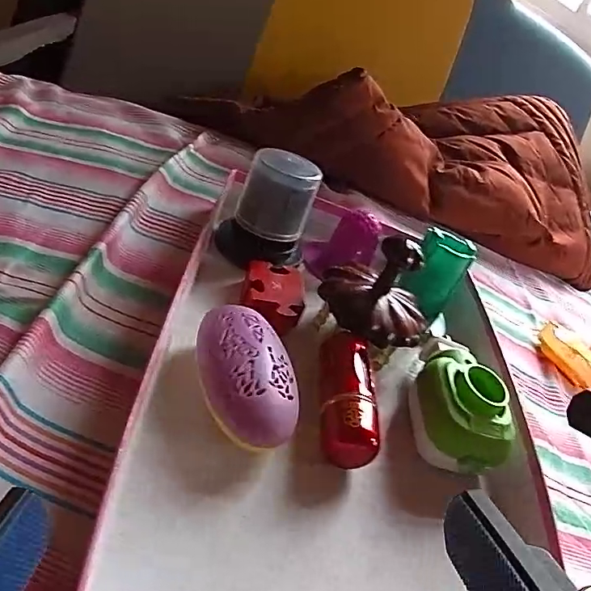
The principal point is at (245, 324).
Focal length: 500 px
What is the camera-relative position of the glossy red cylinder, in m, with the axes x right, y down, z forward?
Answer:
0.046, 0.028, 0.211
